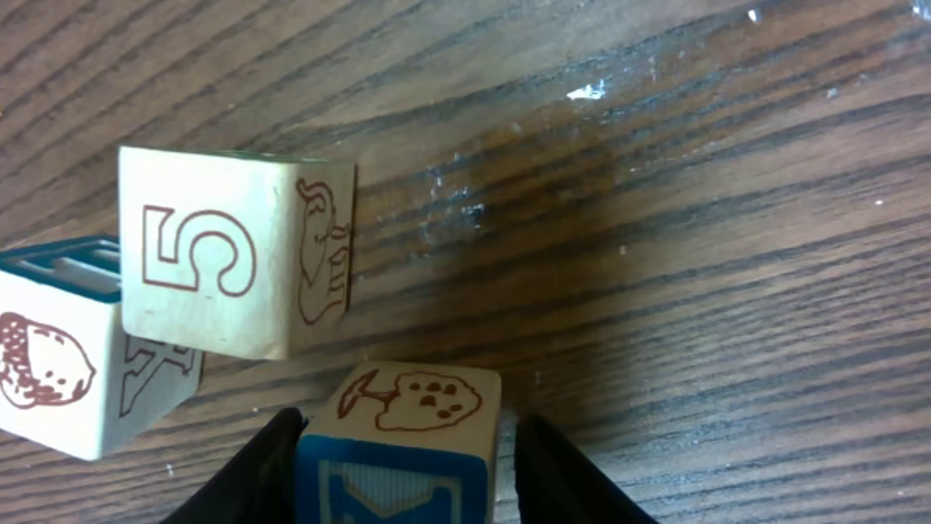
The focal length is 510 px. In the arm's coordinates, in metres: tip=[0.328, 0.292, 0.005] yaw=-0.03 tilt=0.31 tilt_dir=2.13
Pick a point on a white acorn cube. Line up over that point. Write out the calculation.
White acorn cube: at (72, 385)
Spot straight below the gripper: (423, 438)
Offset right in the image: about -0.059 m
Offset up in the image: about 0.013 m
Image right, in the arm's axes = (cos(yaw), sin(yaw)) = (cos(-0.03), sin(-0.03)) = (1.000, -0.030)
Image up, in the arm's axes = (-sin(yaw), cos(yaw)) = (0.030, 1.000)
Move = offset right * image right + offset up * image up = -0.059 * (1.000, -0.030) + 0.013 * (0.030, 1.000) = (-0.059, 0.015) m
New position = tip + move = (0.328, 0.292) + (-0.059, 0.015) = (0.269, 0.307) m
Distance to move = sqrt((-0.059)^2 + 0.015^2) = 0.061 m
Lined up already (within 0.02 m)? 0.061 >= 0.02, so no
